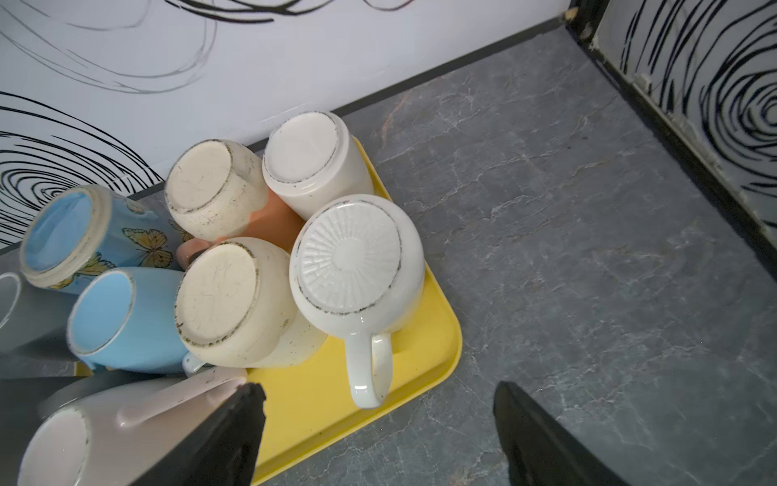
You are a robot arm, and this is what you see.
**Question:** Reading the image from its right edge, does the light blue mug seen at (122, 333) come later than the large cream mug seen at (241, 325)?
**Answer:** yes

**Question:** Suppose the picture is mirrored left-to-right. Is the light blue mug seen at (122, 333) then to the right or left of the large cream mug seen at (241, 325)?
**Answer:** right

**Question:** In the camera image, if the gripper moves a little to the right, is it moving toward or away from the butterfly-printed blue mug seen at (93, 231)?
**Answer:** away from

